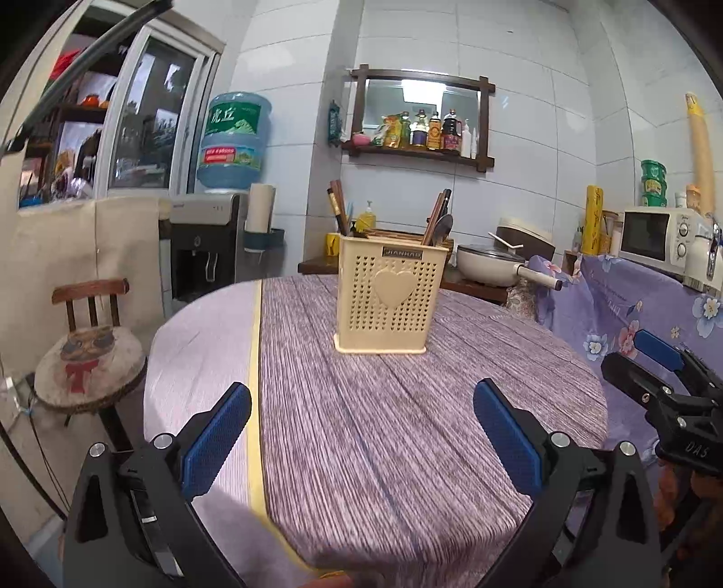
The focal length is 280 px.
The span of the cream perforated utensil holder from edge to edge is 0.132 m.
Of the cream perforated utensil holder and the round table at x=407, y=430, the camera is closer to the round table.
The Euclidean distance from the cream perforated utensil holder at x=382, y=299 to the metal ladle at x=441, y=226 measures 0.158 m.
